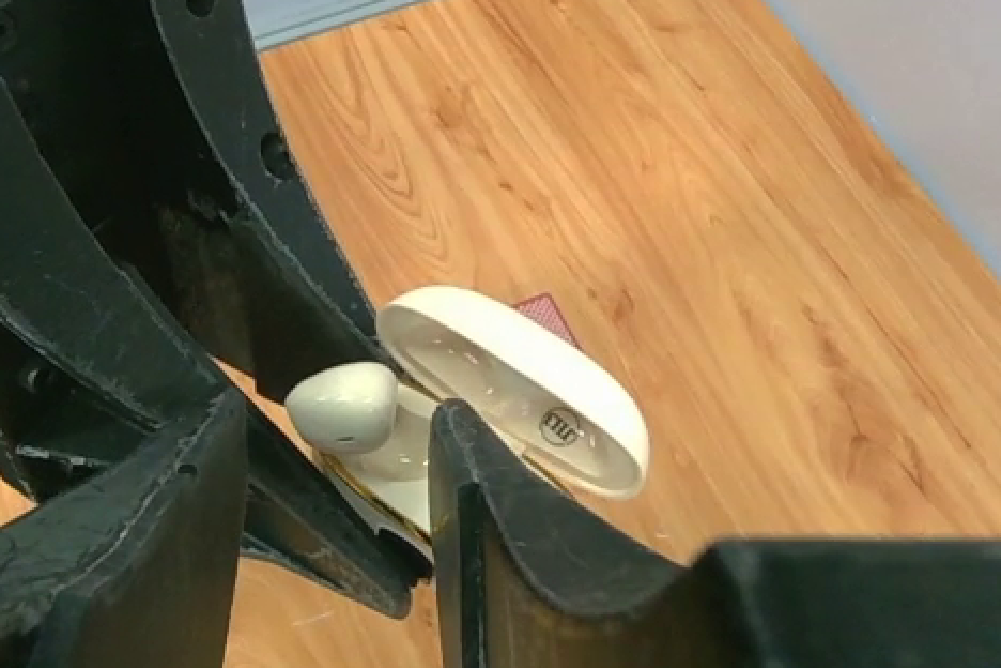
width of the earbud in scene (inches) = 0.7
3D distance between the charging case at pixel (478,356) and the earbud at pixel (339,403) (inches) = 1.0
